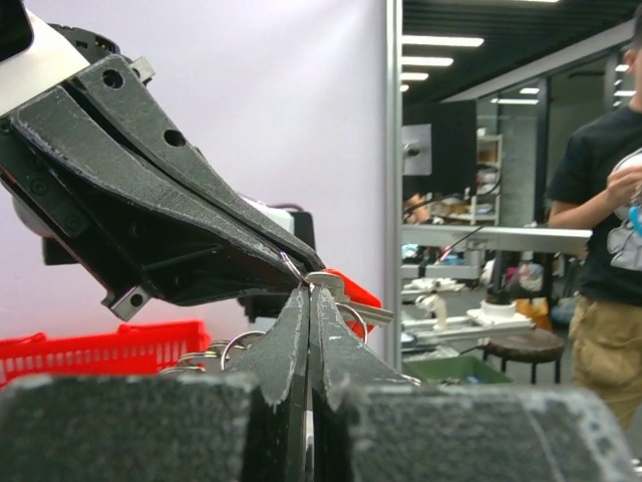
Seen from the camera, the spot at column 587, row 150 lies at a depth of 1.03 m.
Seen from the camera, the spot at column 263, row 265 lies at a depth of 0.16 m.
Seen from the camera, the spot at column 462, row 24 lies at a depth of 4.04 m.
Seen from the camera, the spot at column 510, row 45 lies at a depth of 4.46 m.
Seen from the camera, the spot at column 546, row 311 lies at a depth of 3.69 m.
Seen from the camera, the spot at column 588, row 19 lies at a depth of 4.01 m.
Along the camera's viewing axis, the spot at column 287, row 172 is 0.85 m out.
